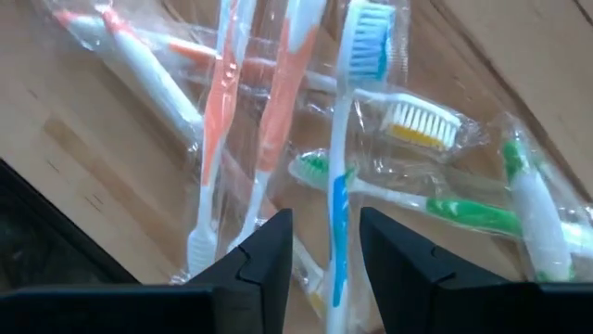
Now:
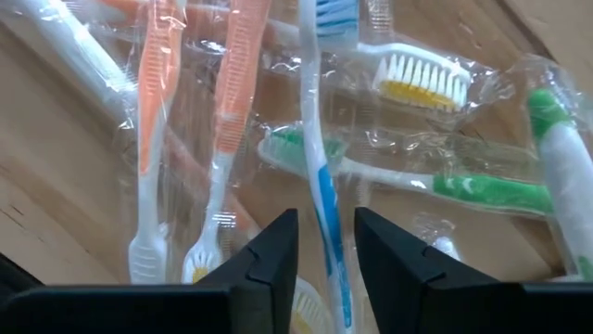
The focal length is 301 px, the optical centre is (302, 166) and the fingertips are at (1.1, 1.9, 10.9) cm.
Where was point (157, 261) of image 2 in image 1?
[210, 248]
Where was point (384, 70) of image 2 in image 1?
[391, 115]
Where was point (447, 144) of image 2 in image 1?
[440, 174]
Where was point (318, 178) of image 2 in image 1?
[333, 186]
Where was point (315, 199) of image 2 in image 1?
[329, 205]
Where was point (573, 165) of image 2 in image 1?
[536, 200]
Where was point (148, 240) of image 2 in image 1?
[204, 233]
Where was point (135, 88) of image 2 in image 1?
[202, 119]
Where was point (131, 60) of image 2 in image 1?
[199, 98]
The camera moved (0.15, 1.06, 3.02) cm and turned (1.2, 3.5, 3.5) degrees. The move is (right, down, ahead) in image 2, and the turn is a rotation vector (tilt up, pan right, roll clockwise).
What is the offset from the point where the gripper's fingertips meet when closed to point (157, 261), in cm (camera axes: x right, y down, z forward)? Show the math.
Same point in image 1: (210, 248)
Lens distortion: small
Corrected for the turn = (210, 248) rotated by (-1.2, -3.5, -3.5) degrees = (194, 263)
Disparity in x = 194 - 157 = 37 px
Pixels from centre = 194 - 302 = -108 px
Depth = (focal length × move right - pixels from centre × move ahead) / disparity = (301 × 0.15 - (-108) × 3.02) / 37 = (45.15 - (-326.16)) / 37 = 371.31 / 37 = 10.0 cm
Right of the camera = (x - centre x) × depth / focal length = (157 - 302) × 10.0 / 301 = -4.8 cm
Down from the camera = (y - centre y) × depth / focal length = (261 - 166) × 10.0 / 301 = 3.2 cm
From the fingertips = (right, down, depth) - fingertips = (-4.8, 3.2, 10.0) - (1.1, 1.9, 10.9) = (-5.9, 1.3, -0.9) cm
Between the fingers? no
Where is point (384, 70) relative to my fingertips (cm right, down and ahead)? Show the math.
Same point in image 1: (391, 115)
Lens distortion: small
Corrected for the turn = (391, 115) rotated by (-1.2, -3.5, -3.5) degrees = (368, 118)
Disparity in y = 118 - 70 = 48 px
Pixels from centre = 118 - 166 = -48 px
Depth = (focal length × move down - pixels from centre × move ahead) / disparity = (301 × 1.06 - (-48) × 3.02) / 48 = (319.06 - (-144.96)) / 48 = 464.02 / 48 = 9.7 cm
Right of the camera = (x - centre x) × depth / focal length = (384 - 302) × 9.7 / 301 = 2.6 cm
Down from the camera = (y - centre y) × depth / focal length = (70 - 166) × 9.7 / 301 = -3.1 cm
From the fingertips = (right, down, depth) - fingertips = (2.6, -3.1, 9.7) - (1.1, 1.9, 10.9) = (1.5, -5.0, -1.2) cm
Between the fingers? no
